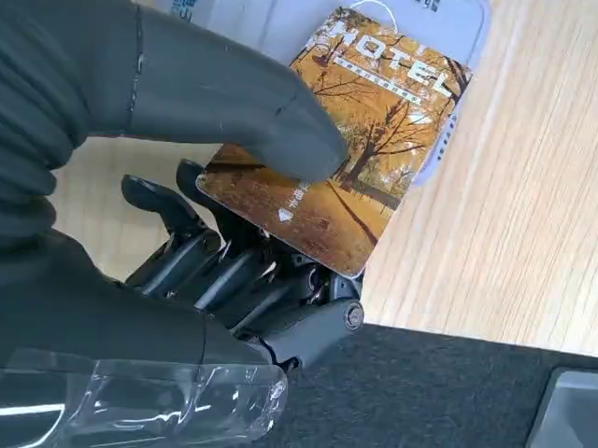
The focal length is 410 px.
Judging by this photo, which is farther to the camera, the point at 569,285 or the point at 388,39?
the point at 569,285

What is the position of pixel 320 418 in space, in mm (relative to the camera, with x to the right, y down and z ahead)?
(62, 537, 1103)

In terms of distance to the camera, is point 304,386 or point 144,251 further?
point 304,386

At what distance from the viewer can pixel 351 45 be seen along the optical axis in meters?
0.153

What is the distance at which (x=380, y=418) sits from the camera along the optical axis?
3.763 feet

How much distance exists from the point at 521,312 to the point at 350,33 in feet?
0.628

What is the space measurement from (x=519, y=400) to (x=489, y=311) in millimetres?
1291

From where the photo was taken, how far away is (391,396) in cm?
113.6

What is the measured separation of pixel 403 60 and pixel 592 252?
0.185 metres

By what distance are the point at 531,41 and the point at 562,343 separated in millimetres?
187

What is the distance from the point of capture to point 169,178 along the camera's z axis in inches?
7.78

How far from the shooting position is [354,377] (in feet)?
3.597

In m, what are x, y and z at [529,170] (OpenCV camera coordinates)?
(0.129, -0.030, 0.217)

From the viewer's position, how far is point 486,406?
4.011ft

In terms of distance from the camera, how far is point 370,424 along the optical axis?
3.754ft

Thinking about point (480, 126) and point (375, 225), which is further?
point (480, 126)

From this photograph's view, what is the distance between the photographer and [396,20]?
15.8cm

